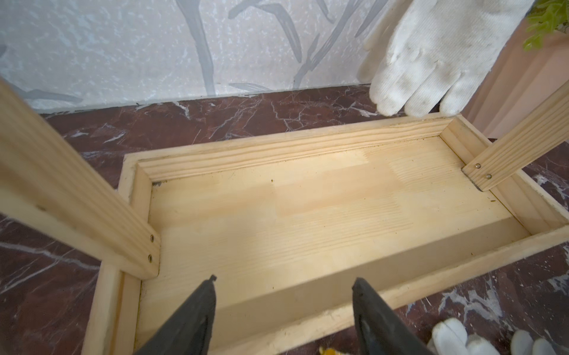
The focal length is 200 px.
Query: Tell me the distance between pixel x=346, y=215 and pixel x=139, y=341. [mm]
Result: 269
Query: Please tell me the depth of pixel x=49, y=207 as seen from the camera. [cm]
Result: 11.1
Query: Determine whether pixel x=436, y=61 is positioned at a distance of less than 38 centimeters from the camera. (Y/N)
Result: Y
